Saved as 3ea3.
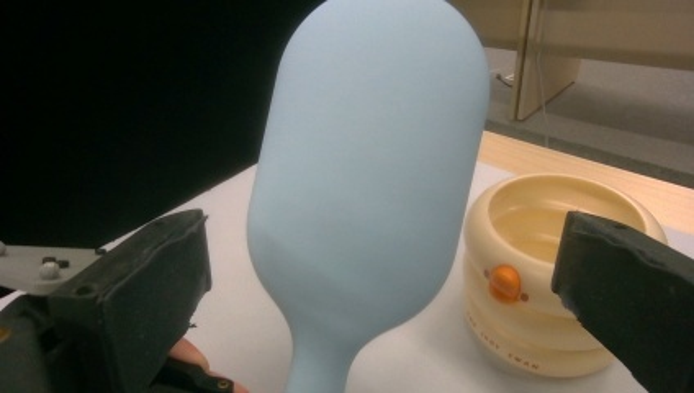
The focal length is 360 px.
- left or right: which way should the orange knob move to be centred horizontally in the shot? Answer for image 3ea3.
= left
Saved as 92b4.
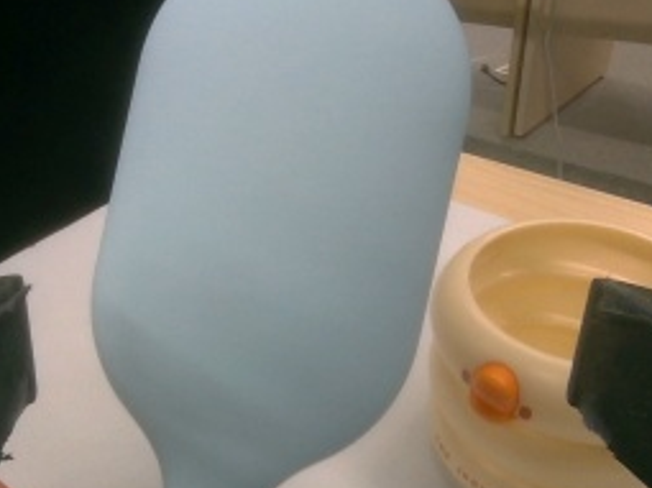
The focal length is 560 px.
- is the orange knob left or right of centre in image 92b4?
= right
